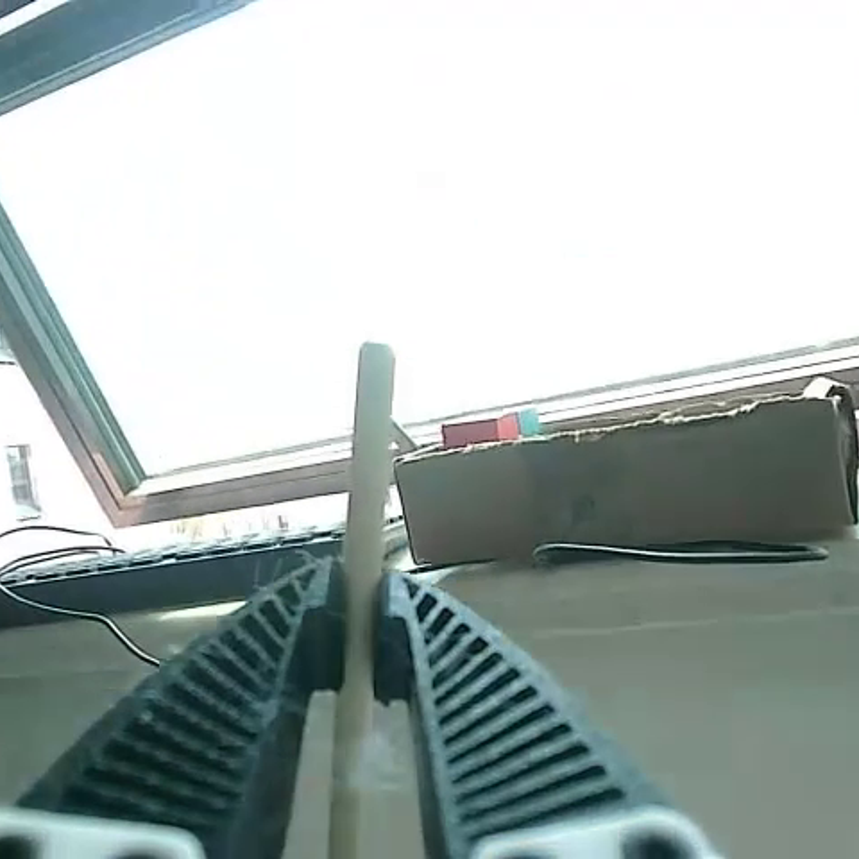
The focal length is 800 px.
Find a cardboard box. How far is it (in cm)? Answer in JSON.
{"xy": [756, 469], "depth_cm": 29.6}
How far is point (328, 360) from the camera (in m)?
0.772
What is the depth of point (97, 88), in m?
0.686
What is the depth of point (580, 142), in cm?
63.3
